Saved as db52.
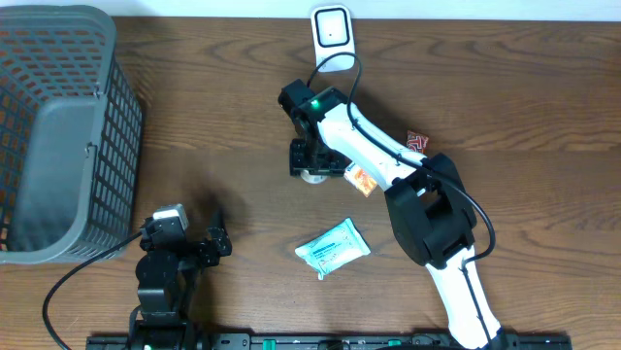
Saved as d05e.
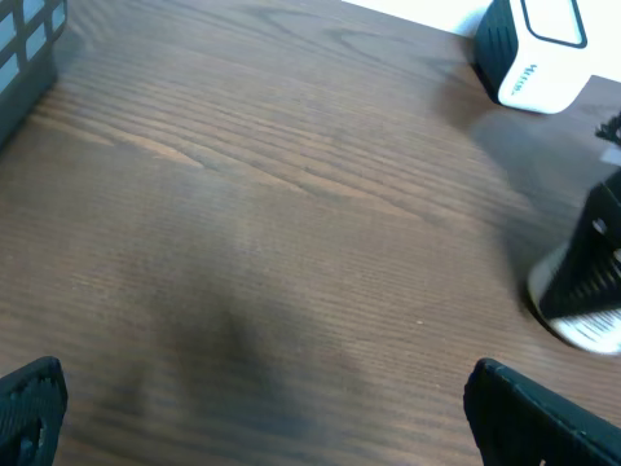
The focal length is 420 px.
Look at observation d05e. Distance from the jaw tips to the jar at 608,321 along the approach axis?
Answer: around 111 mm
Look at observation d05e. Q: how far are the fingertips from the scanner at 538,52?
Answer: around 448 mm
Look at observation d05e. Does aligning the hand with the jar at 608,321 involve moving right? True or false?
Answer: true
